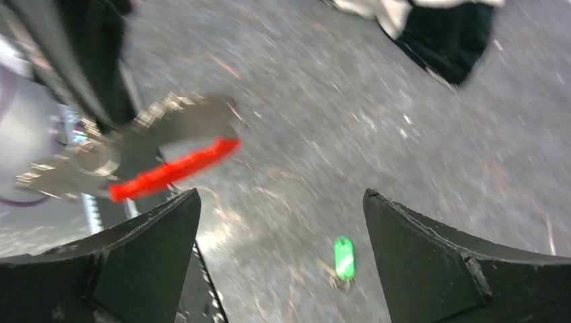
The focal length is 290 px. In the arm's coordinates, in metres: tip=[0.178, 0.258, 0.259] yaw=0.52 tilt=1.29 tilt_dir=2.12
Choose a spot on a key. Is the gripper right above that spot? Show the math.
Key: at (344, 258)
Where the gripper would land: (302, 250)
Offset right in the image ≈ 0.053 m
Offset up in the image ≈ -0.011 m
Image right, in the arm's axes = (cos(yaw), sin(yaw)) = (cos(0.52), sin(0.52)) = (0.868, 0.497)
Image up, in the arm's axes = (-sin(yaw), cos(yaw)) = (-0.497, 0.868)
Move = offset right * image right + offset up * image up = 0.053 * (0.868, 0.497) + (-0.011) * (-0.497, 0.868) = (0.051, 0.017) m
New position = tip + move = (0.178, 0.258) + (0.051, 0.017) = (0.229, 0.275) m
Length of the move = sqrt(0.051^2 + 0.017^2) = 0.054 m
Lined up (within 0.02 m)? 0.054 >= 0.02, so no
